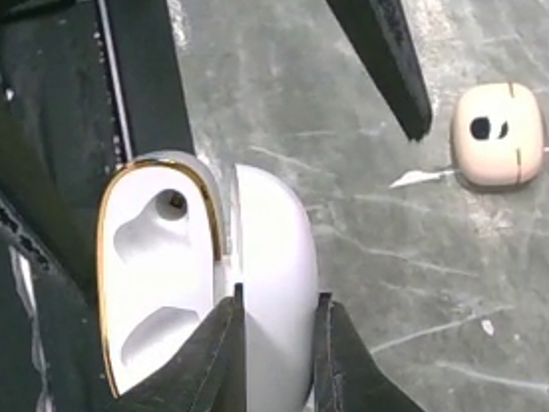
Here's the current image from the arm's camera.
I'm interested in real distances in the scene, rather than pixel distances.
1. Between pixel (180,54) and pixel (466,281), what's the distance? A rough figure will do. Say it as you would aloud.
twenty-one centimetres
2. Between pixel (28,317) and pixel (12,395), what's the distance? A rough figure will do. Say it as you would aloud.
four centimetres
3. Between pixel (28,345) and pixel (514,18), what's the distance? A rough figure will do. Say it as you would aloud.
thirty-two centimetres
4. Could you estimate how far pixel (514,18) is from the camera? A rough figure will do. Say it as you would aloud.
forty-three centimetres
